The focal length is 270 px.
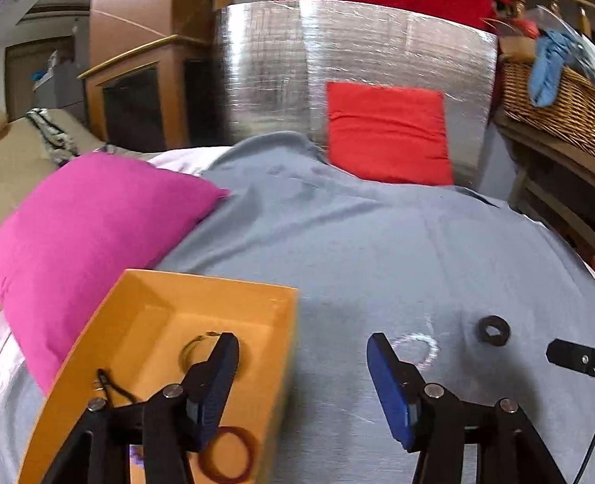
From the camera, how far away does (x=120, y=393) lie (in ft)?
0.633

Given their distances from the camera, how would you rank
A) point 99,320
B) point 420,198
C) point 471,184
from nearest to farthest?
1. point 99,320
2. point 420,198
3. point 471,184

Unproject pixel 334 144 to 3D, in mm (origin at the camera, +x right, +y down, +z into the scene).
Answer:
(111, -296, 782)

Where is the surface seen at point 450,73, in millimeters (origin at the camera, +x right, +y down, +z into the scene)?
(537, -622, 719)

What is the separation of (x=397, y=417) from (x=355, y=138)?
80.9cm

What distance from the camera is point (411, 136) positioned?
2.458 feet

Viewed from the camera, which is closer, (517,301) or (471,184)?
(517,301)

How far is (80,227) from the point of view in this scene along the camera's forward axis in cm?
26.7

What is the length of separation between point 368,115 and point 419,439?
88.4 cm

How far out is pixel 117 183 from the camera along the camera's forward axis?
337 millimetres

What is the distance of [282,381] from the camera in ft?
0.592

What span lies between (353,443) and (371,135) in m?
0.788

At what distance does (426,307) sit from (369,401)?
0.142m

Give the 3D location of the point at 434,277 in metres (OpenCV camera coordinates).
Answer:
(0.189, 0.046, 0.340)

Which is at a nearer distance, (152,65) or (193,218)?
(193,218)

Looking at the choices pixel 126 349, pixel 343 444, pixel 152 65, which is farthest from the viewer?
pixel 152 65

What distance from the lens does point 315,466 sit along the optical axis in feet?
0.521

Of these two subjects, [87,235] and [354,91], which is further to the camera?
[354,91]

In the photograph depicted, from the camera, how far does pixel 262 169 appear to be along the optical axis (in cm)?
55.1

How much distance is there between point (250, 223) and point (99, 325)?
0.303 meters

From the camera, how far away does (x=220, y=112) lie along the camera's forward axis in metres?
0.934

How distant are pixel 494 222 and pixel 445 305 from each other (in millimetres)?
357

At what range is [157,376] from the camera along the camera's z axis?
0.712 ft
